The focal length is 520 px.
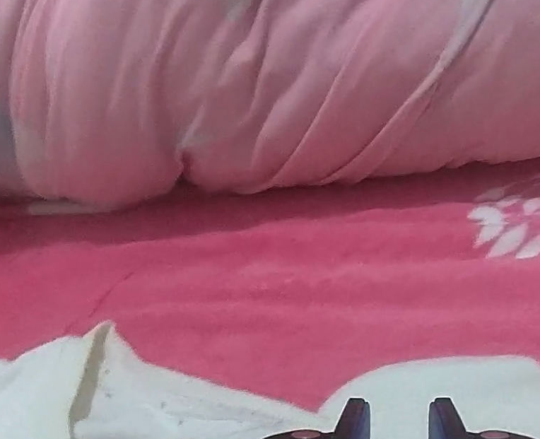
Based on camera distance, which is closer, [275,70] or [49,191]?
[275,70]

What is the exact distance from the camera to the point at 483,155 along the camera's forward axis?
266mm

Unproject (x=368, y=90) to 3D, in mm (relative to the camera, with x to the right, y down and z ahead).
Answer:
(44, -61, 241)

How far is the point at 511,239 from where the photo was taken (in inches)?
9.59

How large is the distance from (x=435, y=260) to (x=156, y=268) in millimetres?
155

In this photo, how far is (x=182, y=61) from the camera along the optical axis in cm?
24.7

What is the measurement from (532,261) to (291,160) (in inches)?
5.26

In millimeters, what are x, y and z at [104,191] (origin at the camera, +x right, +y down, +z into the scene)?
(-106, -19, 326)

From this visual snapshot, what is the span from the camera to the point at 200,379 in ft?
0.761

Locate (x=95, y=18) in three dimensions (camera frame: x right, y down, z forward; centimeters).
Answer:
(-9.2, -10.1, 24.3)

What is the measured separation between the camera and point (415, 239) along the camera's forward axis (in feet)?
0.856

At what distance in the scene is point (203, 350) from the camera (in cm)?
24.6

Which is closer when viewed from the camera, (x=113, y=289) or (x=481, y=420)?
(x=481, y=420)

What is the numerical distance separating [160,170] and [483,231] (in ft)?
0.596

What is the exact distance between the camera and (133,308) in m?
0.281

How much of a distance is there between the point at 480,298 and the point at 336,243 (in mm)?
83

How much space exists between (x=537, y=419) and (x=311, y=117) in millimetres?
172

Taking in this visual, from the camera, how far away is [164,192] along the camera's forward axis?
331mm

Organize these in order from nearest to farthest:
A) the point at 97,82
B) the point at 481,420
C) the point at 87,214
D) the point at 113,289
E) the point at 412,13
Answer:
1. the point at 481,420
2. the point at 412,13
3. the point at 97,82
4. the point at 113,289
5. the point at 87,214

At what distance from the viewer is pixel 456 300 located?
0.741ft

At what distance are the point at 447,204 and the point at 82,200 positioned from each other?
0.233 metres

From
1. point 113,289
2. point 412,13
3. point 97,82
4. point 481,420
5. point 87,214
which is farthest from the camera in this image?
point 87,214
